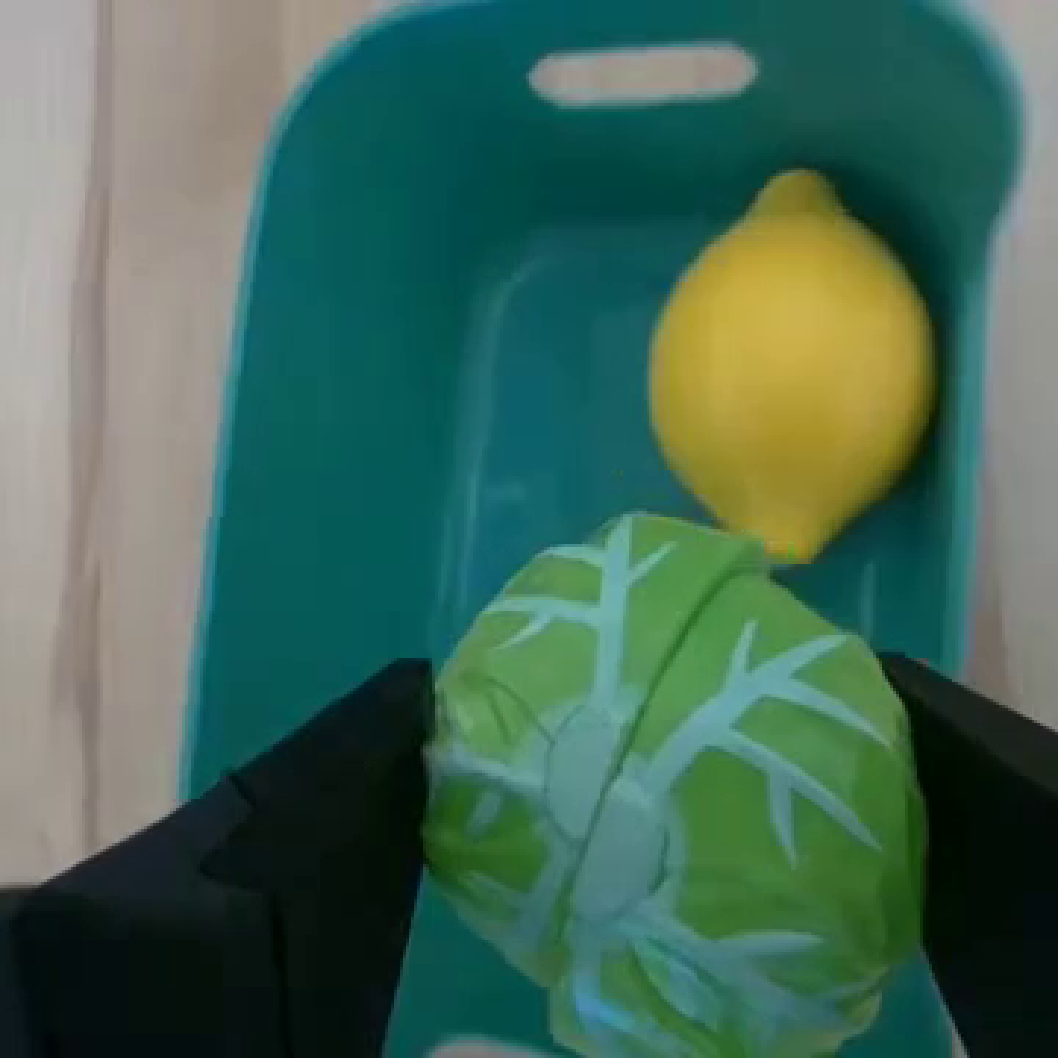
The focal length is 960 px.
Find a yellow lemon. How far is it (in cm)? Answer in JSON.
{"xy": [792, 348], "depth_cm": 13.3}
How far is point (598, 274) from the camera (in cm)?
18.6
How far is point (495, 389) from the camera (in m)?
0.191
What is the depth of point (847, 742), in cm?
7.8
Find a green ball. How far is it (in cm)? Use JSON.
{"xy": [674, 827], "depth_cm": 7.6}
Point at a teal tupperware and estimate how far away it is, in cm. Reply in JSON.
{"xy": [483, 218], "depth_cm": 17.6}
